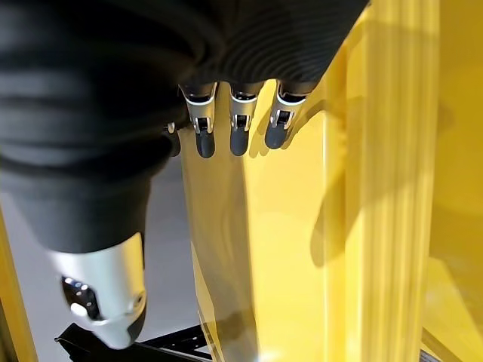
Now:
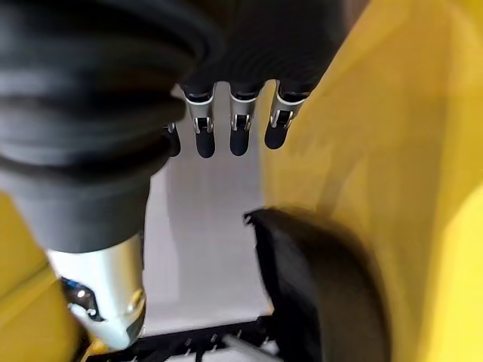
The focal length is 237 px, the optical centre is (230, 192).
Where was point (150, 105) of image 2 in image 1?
on the gripper
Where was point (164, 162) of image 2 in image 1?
on the gripper
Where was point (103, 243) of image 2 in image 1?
on the gripper
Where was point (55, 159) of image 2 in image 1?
on the gripper
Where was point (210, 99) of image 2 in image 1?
on the gripper
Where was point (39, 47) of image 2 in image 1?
on the gripper
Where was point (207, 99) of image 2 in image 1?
on the gripper
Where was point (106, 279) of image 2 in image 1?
on the gripper
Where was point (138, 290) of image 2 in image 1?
on the gripper
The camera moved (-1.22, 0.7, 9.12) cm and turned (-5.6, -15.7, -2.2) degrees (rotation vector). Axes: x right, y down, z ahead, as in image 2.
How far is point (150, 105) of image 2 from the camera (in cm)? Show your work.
In image 1: it moves with the camera, so can't triangulate
Depth by eye ≈ 5.2 cm
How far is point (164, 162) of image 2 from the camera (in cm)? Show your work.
In image 1: it moves with the camera, so can't triangulate
Depth by eye ≈ 6.5 cm
